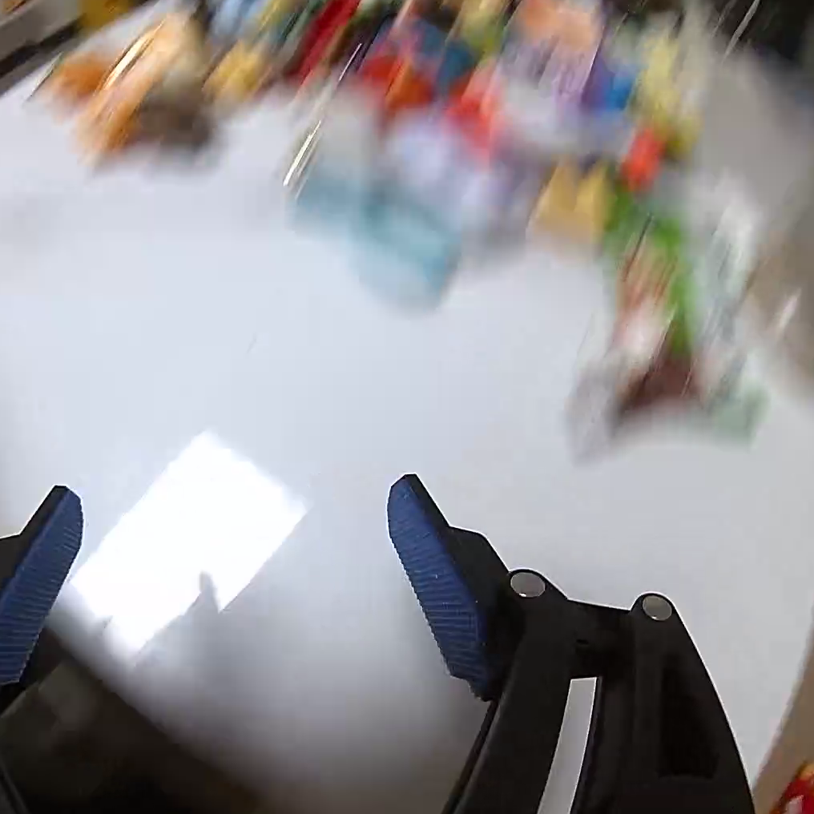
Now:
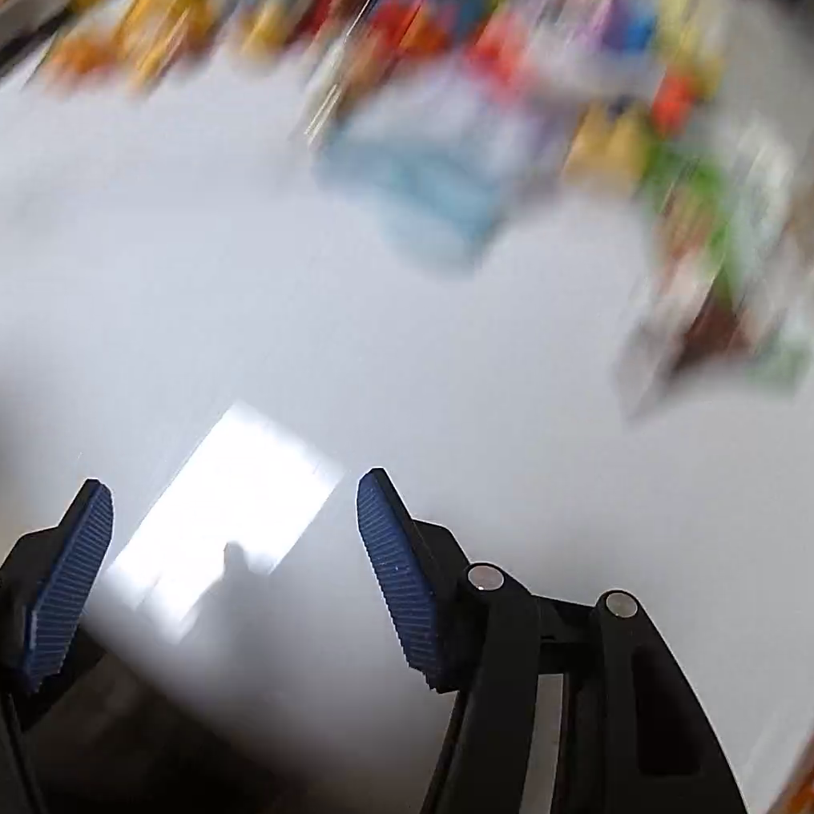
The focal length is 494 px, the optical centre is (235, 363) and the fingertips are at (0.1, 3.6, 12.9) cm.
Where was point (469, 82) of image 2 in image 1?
[448, 135]
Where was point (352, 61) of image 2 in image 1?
[336, 108]
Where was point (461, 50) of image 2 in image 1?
[443, 103]
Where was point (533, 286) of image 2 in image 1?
[485, 333]
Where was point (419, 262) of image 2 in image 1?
[379, 306]
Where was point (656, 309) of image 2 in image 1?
[609, 356]
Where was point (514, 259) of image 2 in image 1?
[476, 305]
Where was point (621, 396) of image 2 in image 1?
[570, 436]
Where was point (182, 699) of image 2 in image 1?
[155, 716]
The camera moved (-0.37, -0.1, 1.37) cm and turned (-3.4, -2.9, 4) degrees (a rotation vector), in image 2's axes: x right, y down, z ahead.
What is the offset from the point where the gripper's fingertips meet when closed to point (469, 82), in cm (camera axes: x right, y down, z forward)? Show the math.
Same point in image 1: (448, 135)
Lens distortion: too large to triangulate
Estimated depth ≈ 22.2 cm
Right of the camera ≈ 13.2 cm
Down from the camera ≈ -15.8 cm
Offset = (right, down, depth) − fingertips = (13.2, -15.8, 22.2) − (0.1, 3.6, 12.9) = (13.1, -19.4, 9.3) cm
Between the fingers? no
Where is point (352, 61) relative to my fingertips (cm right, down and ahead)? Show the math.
Same point in image 1: (336, 108)
Lens distortion: too large to triangulate
Estimated depth ≈ 23.4 cm
Right of the camera ≈ 6.5 cm
Down from the camera ≈ -17.0 cm
Offset = (right, down, depth) − fingertips = (6.5, -17.0, 23.4) − (0.1, 3.6, 12.9) = (6.4, -20.6, 10.5) cm
Between the fingers? no
